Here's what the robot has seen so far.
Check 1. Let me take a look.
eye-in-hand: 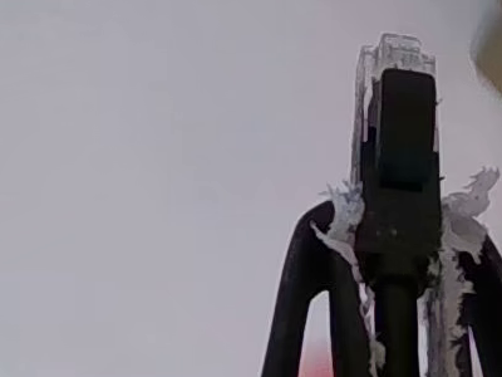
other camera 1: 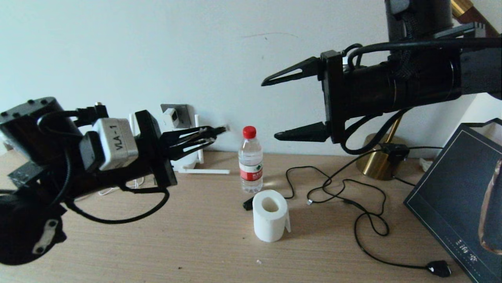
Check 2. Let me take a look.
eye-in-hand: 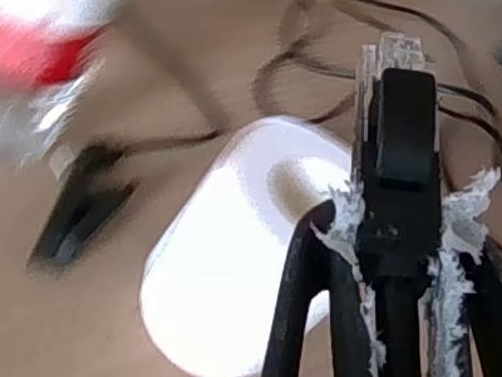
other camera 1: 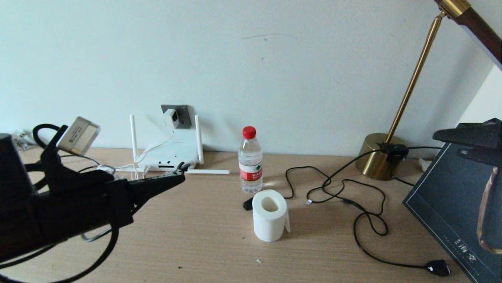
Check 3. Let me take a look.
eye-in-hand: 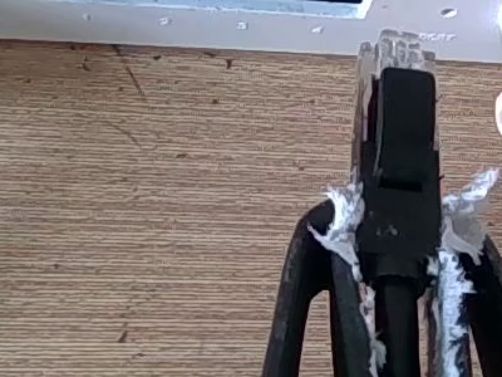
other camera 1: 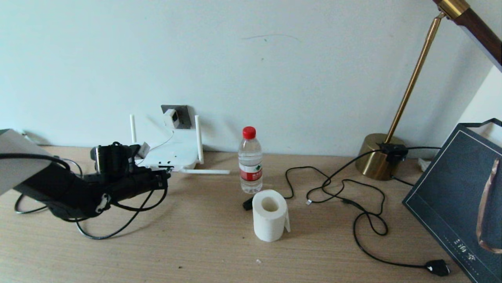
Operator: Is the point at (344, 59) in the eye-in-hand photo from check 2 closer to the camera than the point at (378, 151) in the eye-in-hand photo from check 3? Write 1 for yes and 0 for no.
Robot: 0
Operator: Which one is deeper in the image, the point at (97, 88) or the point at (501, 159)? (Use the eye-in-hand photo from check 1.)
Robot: The point at (501, 159).
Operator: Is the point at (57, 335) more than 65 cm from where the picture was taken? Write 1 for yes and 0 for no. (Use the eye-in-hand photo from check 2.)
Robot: 0
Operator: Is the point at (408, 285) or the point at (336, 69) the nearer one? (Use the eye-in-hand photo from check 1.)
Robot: The point at (408, 285).
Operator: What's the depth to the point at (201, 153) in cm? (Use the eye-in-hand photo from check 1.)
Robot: 50.0 cm.
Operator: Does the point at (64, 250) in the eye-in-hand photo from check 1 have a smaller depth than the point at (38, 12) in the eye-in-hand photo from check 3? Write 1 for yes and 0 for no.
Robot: 0
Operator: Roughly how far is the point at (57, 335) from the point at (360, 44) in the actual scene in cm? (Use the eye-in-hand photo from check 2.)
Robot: 32.9 cm.
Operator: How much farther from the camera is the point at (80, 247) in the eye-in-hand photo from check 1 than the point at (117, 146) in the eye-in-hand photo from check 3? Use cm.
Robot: 29.7 cm.
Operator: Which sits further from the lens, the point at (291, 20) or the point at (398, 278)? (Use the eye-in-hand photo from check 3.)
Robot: The point at (291, 20).
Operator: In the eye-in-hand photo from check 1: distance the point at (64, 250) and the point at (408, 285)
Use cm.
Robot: 35.9 cm.
